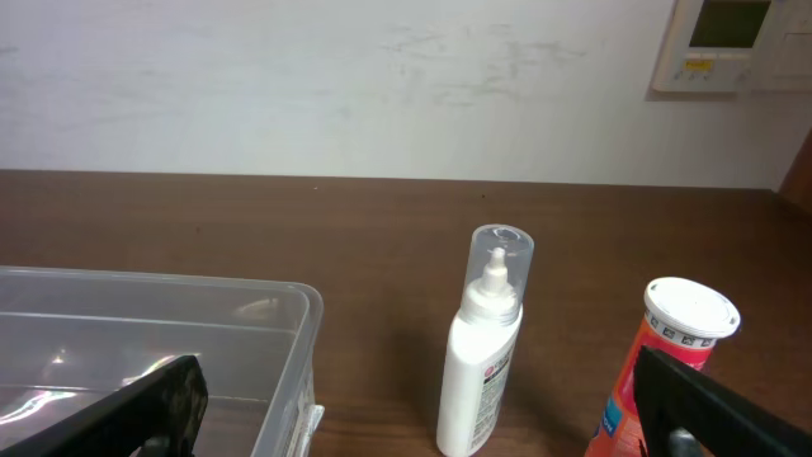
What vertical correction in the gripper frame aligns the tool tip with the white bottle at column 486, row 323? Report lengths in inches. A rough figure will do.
Down: 2 inches.
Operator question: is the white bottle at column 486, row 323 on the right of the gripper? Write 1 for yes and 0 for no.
1
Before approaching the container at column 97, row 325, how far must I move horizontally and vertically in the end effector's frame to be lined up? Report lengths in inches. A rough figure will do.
Left: 8 inches and down: 4 inches.
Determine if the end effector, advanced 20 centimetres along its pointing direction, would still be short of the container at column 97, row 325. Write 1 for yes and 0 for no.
0
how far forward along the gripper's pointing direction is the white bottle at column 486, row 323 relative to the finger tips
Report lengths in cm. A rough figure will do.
About 10 centimetres.
